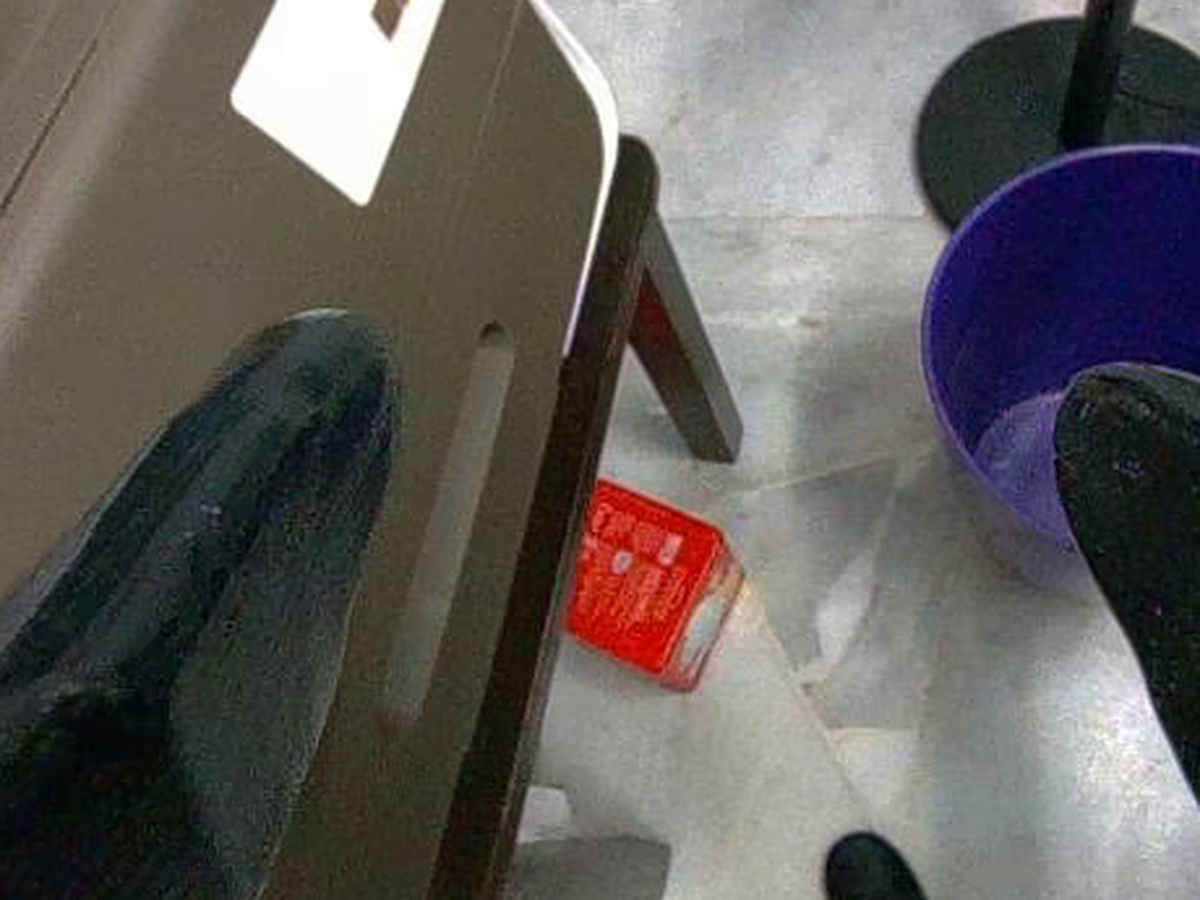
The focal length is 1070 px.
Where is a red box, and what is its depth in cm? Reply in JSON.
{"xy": [656, 585], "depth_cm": 75.9}
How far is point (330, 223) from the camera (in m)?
0.30
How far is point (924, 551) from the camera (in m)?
0.84
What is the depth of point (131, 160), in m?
0.25
